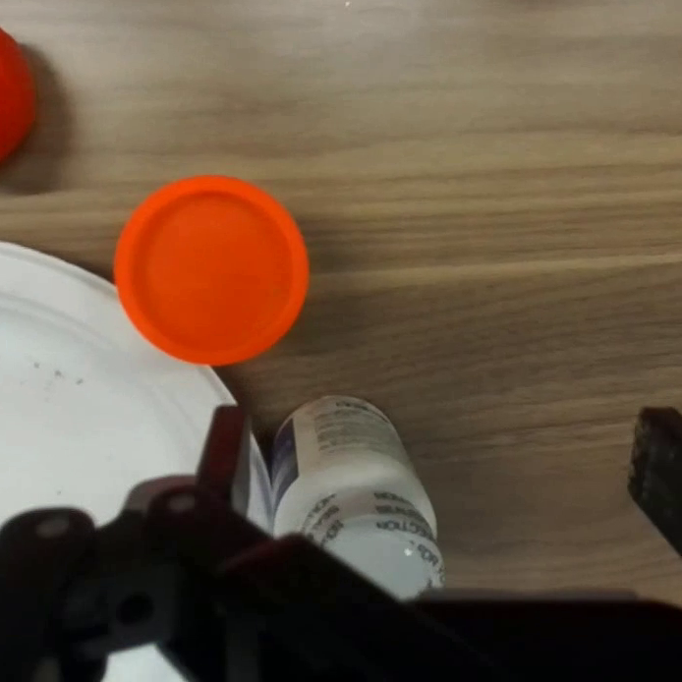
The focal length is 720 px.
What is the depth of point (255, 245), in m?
0.191
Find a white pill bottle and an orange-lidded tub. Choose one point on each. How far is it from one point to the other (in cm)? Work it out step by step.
White pill bottle: pixel (355, 484), depth ≈ 19.0 cm
Orange-lidded tub: pixel (210, 268), depth ≈ 19.2 cm
Gap in the image plane ≈ 6.9 cm
Depth gap = 19.2 − 19.0 = 0.2 cm
Straight-line distance = √(gap in the image plane² + depth gap²) = √(6.9² + 0.2²) = 6.9 cm
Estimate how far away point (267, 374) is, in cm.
25.5
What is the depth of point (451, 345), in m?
0.256
